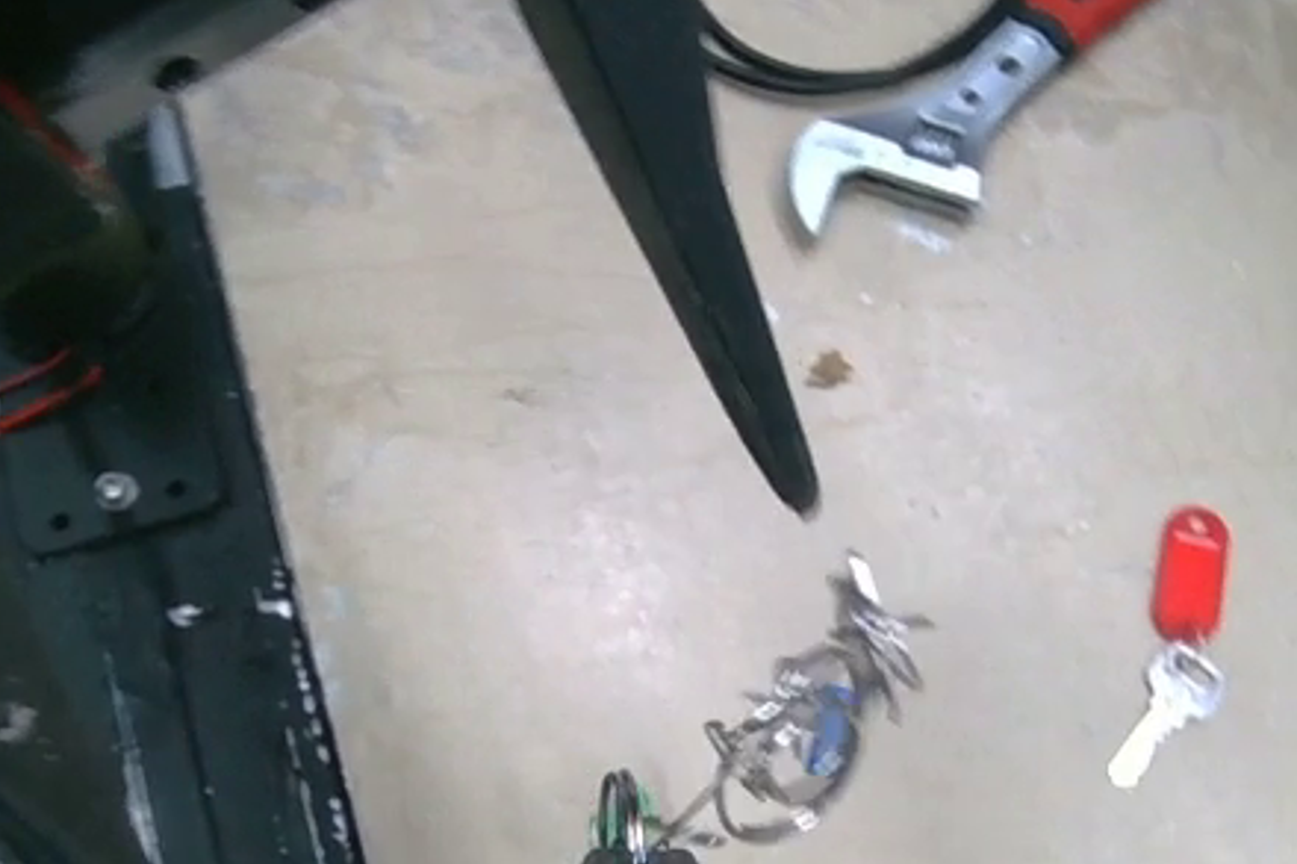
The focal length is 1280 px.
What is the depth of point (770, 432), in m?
0.137
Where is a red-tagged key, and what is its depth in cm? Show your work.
Position in the image: (1186, 600)
Edges: (1182, 642), (1199, 507)
Size in pixels = √((1199 − 1182)² + (642 − 507)²) = 136 px
True size ≈ 4.9 cm
Depth = focal length × true size / size in pixels = 1280 × 4.9 / 136 = 46.1 cm
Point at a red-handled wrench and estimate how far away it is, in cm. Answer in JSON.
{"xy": [909, 145], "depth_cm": 47.1}
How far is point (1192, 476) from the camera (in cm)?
44.8
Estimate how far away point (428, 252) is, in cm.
47.4
